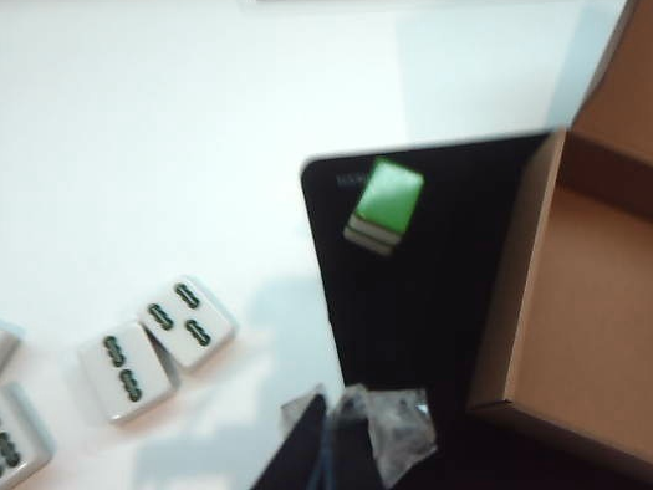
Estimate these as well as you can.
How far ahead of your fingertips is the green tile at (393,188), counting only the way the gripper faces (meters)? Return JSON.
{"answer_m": 0.238}
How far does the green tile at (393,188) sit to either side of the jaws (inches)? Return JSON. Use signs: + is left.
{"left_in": -0.5}
